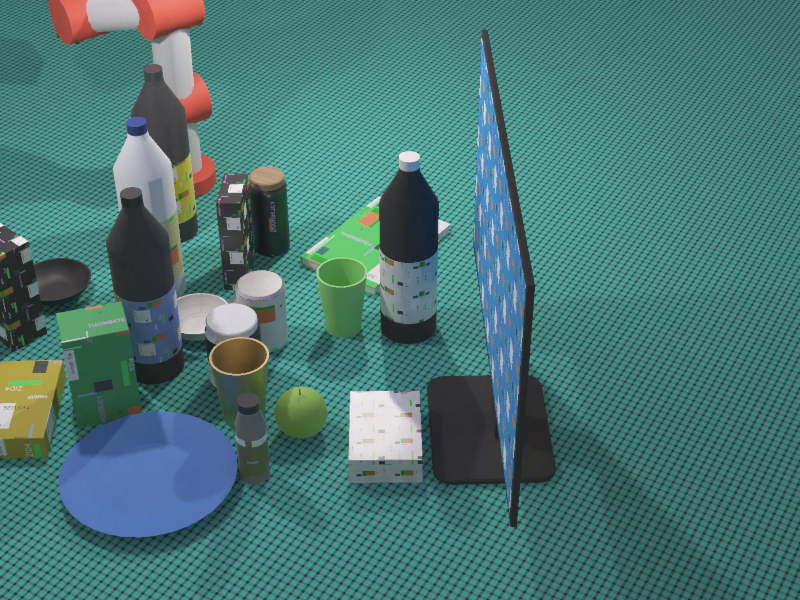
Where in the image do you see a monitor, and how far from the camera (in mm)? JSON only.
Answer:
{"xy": [506, 335], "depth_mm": 1651}

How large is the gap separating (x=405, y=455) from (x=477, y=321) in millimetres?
368

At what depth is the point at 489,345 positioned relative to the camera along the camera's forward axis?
187.7 cm

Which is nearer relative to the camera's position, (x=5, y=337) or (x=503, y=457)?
(x=503, y=457)

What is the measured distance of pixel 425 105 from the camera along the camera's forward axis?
2.70m

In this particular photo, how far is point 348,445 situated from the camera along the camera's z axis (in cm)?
193.5

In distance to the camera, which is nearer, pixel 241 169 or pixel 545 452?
pixel 545 452

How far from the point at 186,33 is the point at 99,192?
0.36 metres

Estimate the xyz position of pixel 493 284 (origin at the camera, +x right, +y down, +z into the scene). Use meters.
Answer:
(0.123, -0.020, 1.802)

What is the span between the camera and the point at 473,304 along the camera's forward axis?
7.195ft

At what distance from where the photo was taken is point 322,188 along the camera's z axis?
2.46m

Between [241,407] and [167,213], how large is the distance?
1.433 ft

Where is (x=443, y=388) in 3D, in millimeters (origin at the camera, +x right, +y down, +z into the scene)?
(64, 130, 2017)

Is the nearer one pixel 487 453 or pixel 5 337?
pixel 487 453

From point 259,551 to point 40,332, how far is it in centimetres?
57.8

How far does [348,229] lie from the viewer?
2332 mm

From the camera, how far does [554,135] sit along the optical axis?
8.562 feet

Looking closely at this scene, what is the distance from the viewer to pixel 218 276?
225.2cm

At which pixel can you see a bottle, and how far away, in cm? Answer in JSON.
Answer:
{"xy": [146, 289], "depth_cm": 193.3}
